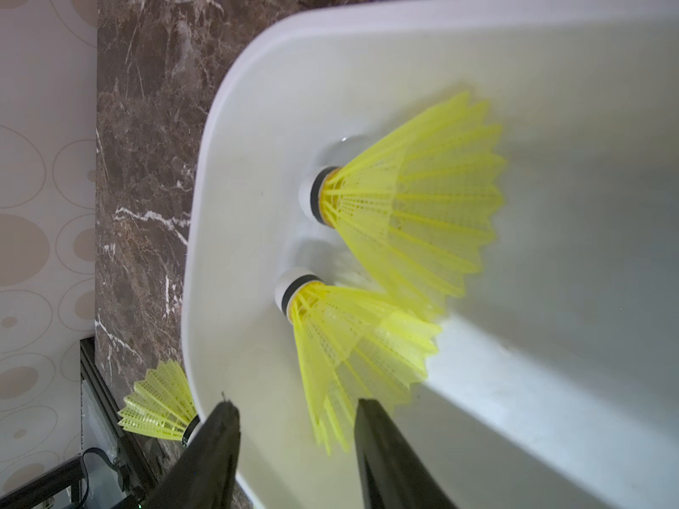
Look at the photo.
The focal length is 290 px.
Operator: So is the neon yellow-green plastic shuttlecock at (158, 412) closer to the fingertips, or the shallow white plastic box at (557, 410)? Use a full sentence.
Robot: Relative to the fingertips, the closer of the neon yellow-green plastic shuttlecock at (158, 412) and the shallow white plastic box is the shallow white plastic box.
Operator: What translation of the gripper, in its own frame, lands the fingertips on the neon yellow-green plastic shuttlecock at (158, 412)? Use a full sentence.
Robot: Move 11.9 cm to the left, 13.3 cm down and 9.6 cm forward.
